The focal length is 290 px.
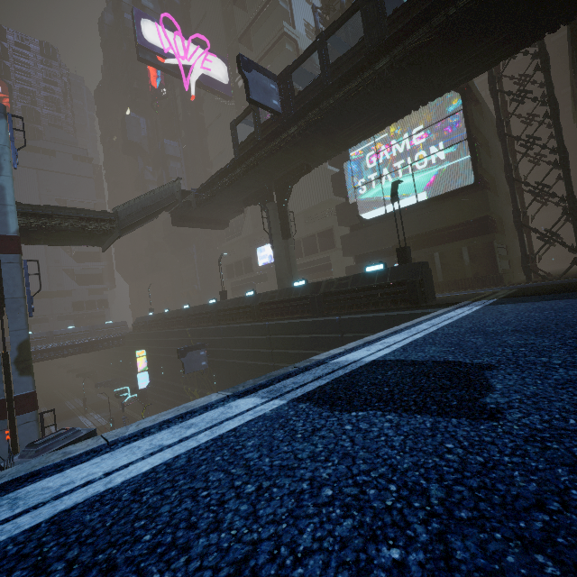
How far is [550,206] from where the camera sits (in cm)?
4903

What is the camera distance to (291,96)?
17.5 m

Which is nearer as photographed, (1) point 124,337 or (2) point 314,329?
(2) point 314,329

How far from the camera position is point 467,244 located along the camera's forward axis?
20.3 meters

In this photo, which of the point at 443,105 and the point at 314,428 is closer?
the point at 314,428

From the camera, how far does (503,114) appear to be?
22078mm

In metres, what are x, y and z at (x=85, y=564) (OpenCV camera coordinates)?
(-0.90, 1.22, 1.28)

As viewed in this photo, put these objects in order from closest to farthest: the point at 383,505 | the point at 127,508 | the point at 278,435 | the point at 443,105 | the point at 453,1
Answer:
the point at 383,505 < the point at 127,508 < the point at 278,435 < the point at 453,1 < the point at 443,105

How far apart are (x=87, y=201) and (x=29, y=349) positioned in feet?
254

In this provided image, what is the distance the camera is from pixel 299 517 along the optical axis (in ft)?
4.51

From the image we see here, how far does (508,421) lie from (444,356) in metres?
1.96

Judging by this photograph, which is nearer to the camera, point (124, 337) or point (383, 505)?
point (383, 505)

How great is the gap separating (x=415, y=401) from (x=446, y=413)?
32 cm

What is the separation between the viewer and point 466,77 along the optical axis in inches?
582

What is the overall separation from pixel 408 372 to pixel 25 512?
3.41 metres

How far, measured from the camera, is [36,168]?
70938mm

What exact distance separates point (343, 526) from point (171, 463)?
1344 millimetres

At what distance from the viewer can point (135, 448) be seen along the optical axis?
94.4 inches

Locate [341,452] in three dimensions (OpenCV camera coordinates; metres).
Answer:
(0.34, 1.07, 1.88)

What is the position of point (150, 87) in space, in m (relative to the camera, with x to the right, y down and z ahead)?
(-32.56, -47.19, 67.88)

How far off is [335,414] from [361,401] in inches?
13.4

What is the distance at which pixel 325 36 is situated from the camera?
15.6m

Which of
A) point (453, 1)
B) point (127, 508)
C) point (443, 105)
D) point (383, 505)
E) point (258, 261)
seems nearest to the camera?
point (383, 505)
